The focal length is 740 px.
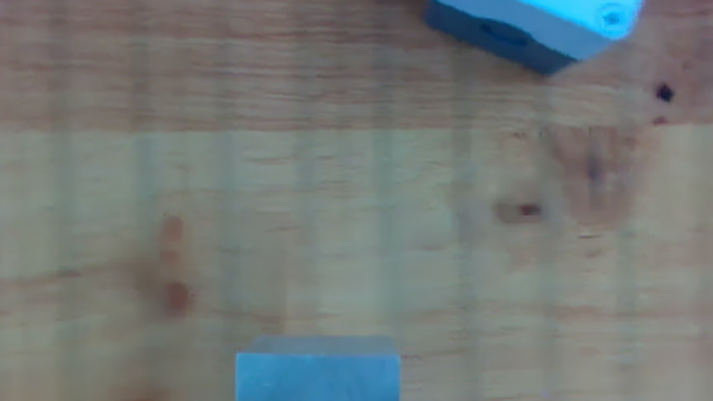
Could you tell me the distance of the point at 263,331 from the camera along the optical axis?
36.9cm

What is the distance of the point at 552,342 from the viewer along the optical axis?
1.242 feet

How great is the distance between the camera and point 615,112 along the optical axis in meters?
0.381

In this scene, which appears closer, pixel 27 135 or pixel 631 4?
pixel 631 4

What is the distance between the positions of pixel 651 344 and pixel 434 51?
18.4cm

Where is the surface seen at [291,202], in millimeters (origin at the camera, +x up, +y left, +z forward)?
(-1, 33, 371)

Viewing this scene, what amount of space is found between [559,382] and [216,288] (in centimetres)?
18.0

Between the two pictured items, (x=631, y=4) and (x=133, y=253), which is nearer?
(x=631, y=4)

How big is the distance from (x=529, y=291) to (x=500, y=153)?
0.234 feet

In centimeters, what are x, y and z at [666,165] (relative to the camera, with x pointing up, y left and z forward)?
(1.7, -15.5, 38.3)

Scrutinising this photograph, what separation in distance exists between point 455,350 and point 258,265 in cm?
10.9

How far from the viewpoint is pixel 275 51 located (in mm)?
371

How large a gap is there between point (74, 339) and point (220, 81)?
148 millimetres

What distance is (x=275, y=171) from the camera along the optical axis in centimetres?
37.1

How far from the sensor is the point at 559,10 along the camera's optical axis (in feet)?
0.966

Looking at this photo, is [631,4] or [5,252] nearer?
[631,4]

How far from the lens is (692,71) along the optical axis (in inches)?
15.10

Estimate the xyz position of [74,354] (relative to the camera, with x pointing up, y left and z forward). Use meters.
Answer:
(-0.077, 0.141, 0.363)

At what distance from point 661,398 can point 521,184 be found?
130mm

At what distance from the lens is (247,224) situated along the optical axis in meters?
0.370

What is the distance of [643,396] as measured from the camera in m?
0.381
